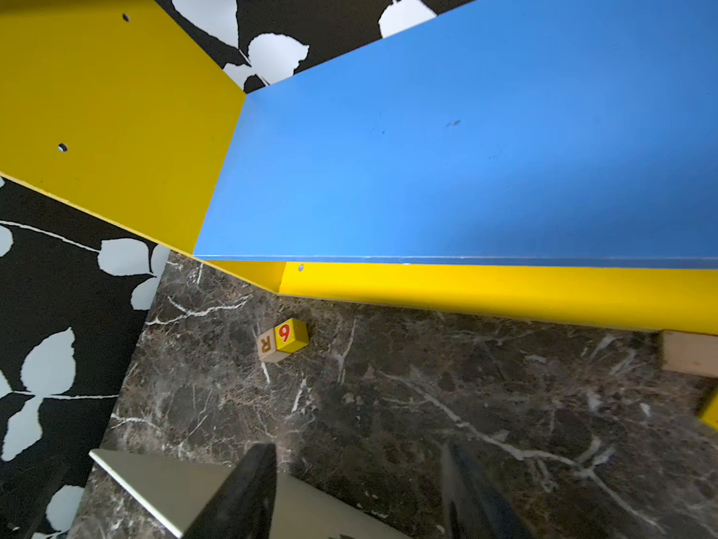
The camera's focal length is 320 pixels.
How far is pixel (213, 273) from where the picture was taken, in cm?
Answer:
~56.5 centimeters.
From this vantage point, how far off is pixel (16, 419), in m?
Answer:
~0.504 meters.
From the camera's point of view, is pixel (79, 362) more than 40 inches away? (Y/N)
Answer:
N.
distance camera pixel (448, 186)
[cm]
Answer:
~21.8 centimeters.
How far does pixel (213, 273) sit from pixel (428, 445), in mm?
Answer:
~440 millimeters.
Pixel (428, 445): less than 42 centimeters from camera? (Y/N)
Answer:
Y.
